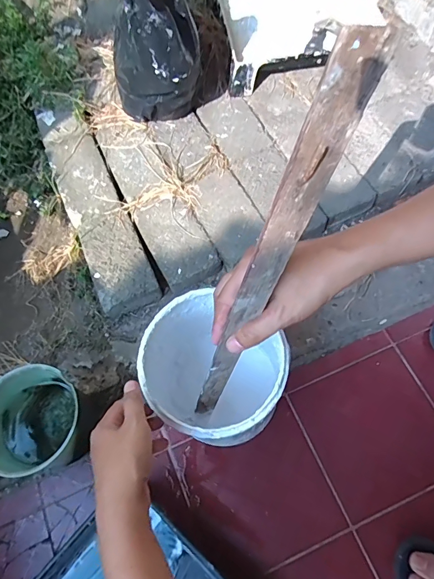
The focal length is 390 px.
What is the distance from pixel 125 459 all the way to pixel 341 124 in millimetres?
322

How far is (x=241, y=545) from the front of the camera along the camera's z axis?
55.9cm

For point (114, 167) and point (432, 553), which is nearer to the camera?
point (432, 553)

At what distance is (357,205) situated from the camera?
0.742m

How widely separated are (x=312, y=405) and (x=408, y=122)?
0.629m

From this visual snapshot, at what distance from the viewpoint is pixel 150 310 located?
72.0 cm

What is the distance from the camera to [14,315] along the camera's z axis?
746 millimetres

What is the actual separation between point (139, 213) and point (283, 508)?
578mm

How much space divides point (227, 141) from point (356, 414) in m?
0.590

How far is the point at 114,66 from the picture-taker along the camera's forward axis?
2.966ft

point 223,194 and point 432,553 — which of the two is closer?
point 432,553

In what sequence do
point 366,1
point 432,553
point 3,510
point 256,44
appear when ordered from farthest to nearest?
1. point 256,44
2. point 366,1
3. point 3,510
4. point 432,553

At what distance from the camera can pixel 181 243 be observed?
2.409 ft

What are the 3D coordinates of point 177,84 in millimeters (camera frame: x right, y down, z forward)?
(-75, -386, 731)

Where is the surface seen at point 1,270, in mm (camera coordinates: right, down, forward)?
(-437, -38, 788)

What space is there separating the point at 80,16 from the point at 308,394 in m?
1.113

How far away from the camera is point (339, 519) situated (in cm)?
56.4

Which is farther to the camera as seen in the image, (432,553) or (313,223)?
(313,223)

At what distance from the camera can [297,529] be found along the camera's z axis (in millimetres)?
564

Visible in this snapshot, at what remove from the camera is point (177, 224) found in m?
0.753

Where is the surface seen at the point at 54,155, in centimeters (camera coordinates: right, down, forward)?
(-35.1, -29.0, 84.1)

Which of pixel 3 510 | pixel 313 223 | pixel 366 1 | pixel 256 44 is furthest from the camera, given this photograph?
pixel 256 44

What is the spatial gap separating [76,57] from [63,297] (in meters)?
0.618
